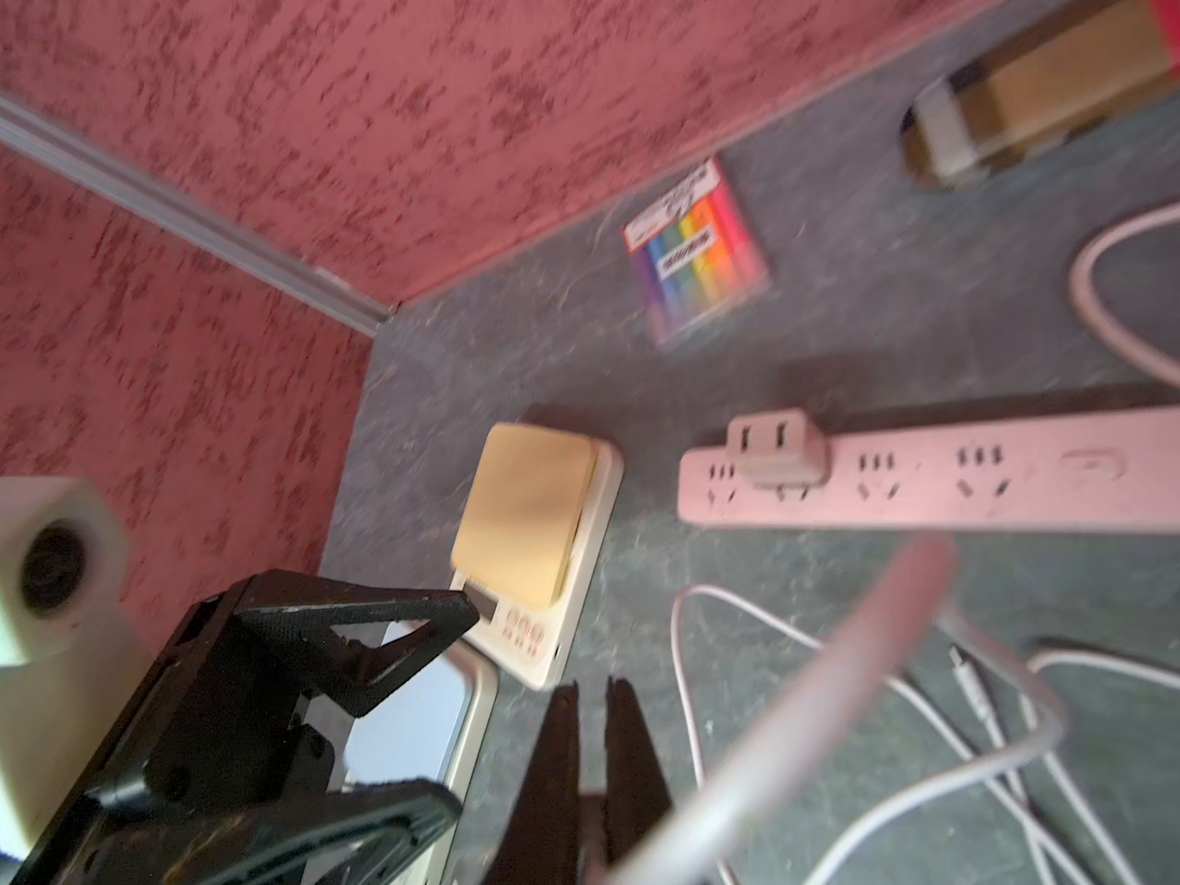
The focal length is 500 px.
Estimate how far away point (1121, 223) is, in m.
0.240
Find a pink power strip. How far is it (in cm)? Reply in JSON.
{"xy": [1108, 471], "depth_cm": 20.5}
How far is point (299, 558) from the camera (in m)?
0.678
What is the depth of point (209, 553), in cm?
59.7
